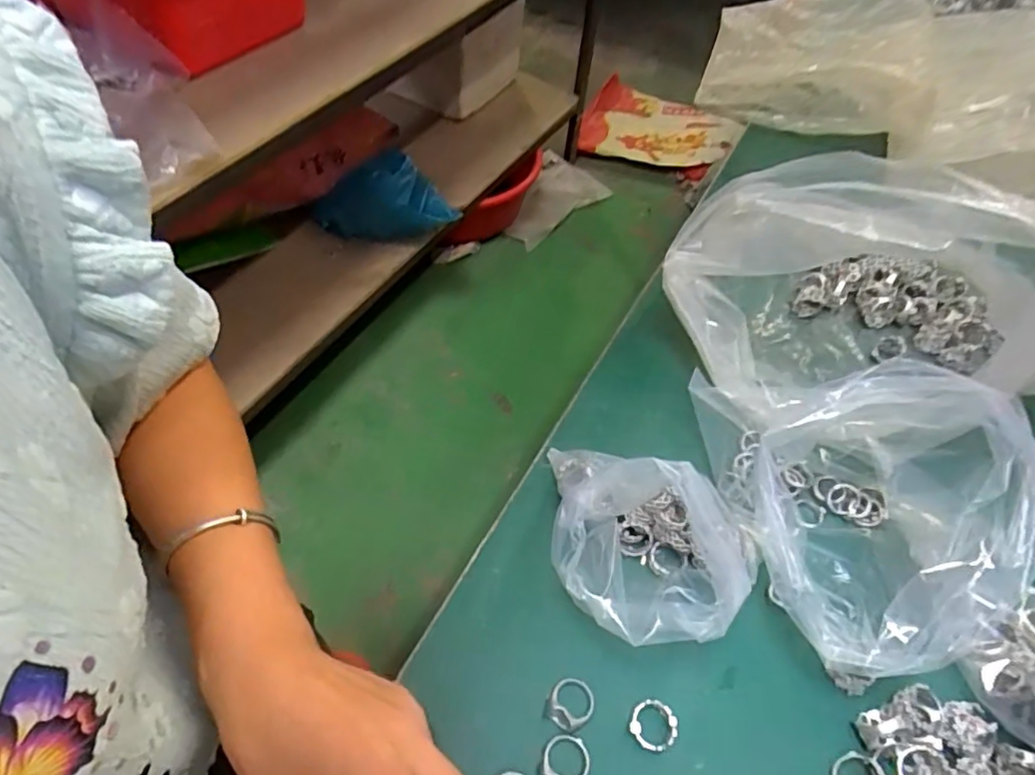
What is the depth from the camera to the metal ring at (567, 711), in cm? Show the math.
Edges: (570, 677), (570, 733)
True size across the line of sight ≈ 2.9 cm
Size in the image = 733 - 677 = 56 px
Focal length ≈ 610 px
Depth = focal length * true size / size in the image = 610 * 2.9 / 56 = 31.6 cm
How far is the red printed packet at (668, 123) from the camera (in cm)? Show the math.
Edges: (587, 104), (721, 158)
True size across the line of sight ≈ 38.2 cm
Size in the image = sqrt((721 - 587)^2 + (158 - 104)^2) = 144 px
Depth = focal length * true size / size in the image = 610 * 38.2 / 144 = 161.8 cm
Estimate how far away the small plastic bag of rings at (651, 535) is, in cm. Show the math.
Edges: (551, 547), (755, 548)
True size across the line of sight ≈ 10.5 cm
Size in the image = sqrt((755 - 551)^2 + (548 - 547)^2) = 204 px
Depth = focal length * true size / size in the image = 610 * 10.5 / 204 = 31.4 cm
